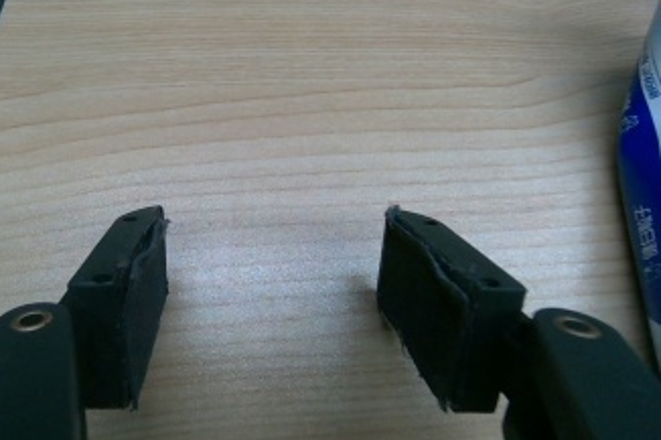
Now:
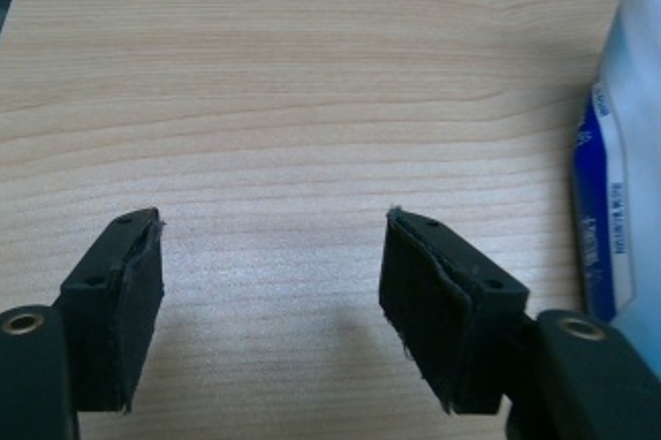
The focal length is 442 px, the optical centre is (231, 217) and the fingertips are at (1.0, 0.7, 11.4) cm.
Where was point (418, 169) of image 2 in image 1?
[450, 158]
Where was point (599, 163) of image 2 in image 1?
[650, 148]
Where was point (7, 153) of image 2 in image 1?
[6, 142]
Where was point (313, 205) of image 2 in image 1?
[339, 197]
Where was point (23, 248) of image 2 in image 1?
[25, 244]
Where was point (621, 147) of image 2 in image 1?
out of view
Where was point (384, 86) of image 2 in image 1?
[409, 71]
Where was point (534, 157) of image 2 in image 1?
[573, 144]
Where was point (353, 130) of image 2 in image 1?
[379, 117]
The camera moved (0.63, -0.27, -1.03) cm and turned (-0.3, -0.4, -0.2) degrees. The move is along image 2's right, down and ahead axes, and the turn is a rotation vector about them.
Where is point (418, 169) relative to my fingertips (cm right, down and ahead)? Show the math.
In image 1: (450, 158)
Lens distortion: small
Corrected for the turn = (450, 158) rotated by (0.3, 0.4, 0.2) degrees = (454, 156)
Disparity in x = 454 - 418 = 36 px
Pixels from centre = 454 - 231 = 223 px
Depth = (focal length · move right - pixels from centre · move ahead) / disparity = (442 · 0.63 - 223 · (-1.03)) / 36 = (278.46 - (-229.69)) / 36 = 508.15 / 36 = 14.1 cm
Right of the camera = (x - centre x) · depth / focal length = (418 - 231) · 14.1 / 442 = 6.0 cm
Down from the camera = (y - centre y) · depth / focal length = (169 - 217) · 14.1 / 442 = -1.5 cm
Offset = (right, down, depth) - fingertips = (6.0, -1.5, 14.1) - (1.0, 0.7, 11.4) = (5.0, -2.2, 2.7) cm
Between the fingers? no
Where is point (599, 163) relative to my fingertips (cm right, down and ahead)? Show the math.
In image 1: (650, 148)
Lens distortion: small
Corrected for the turn = (650, 148) rotated by (0.3, 0.4, 0.2) degrees = (656, 147)
Disparity in x = 656 - 599 = 57 px
Pixels from centre = 656 - 231 = 425 px
Depth = (focal length · move right - pixels from centre · move ahead) / disparity = (442 · 0.63 - 425 · (-1.03)) / 57 = (278.46 - (-437.75)) / 57 = 716.21 / 57 = 12.6 cm
Right of the camera = (x - centre x) · depth / focal length = (599 - 231) · 12.6 / 442 = 10.5 cm
Down from the camera = (y - centre y) · depth / focal length = (163 - 217) · 12.6 / 442 = -1.5 cm
Offset = (right, down, depth) - fingertips = (10.5, -1.5, 12.6) - (1.0, 0.7, 11.4) = (9.5, -2.2, 1.2) cm
Between the fingers? no
